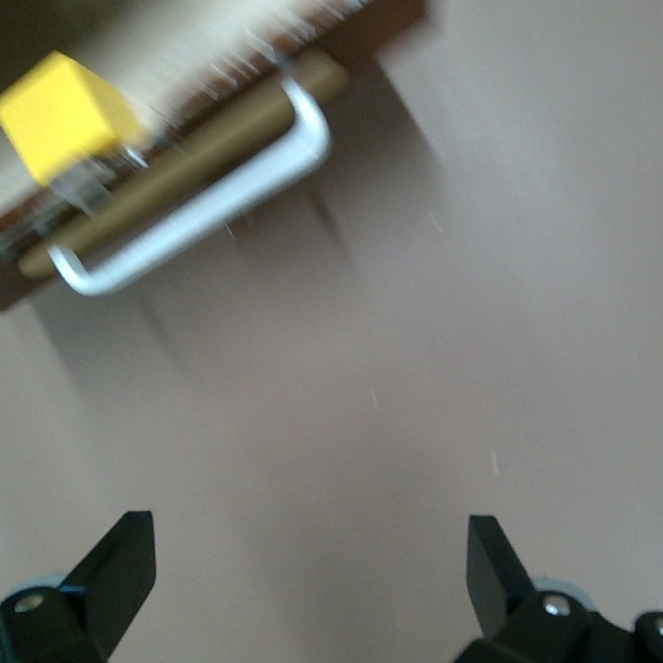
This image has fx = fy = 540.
(1) Should an alarm that triggers when the handle is right of the gripper in the camera view stay silent?
Solution: yes
(2) Numbering them 1 and 2 from the right in this photo, which gets number 1, the handle or the block at <66, 115>?
Solution: the handle
